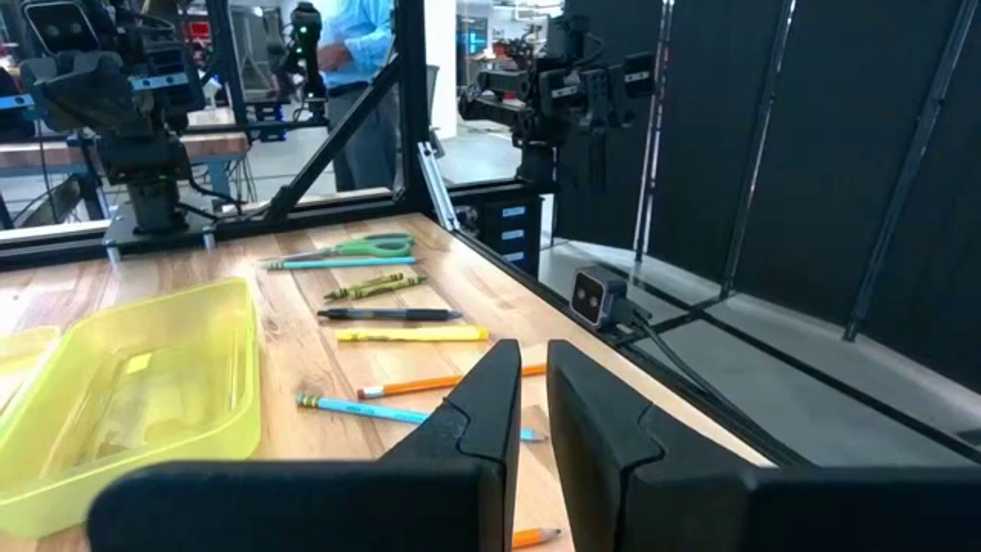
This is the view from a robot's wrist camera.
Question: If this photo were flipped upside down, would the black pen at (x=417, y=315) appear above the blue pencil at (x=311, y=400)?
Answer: no

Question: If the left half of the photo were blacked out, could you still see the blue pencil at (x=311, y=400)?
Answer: no

